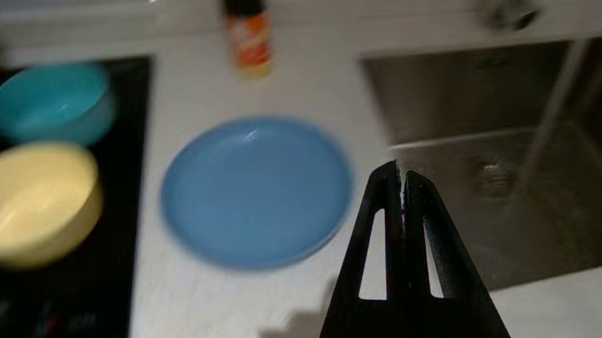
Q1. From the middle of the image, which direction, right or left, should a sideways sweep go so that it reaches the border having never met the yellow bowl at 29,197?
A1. Right.

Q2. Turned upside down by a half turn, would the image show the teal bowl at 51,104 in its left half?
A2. No.

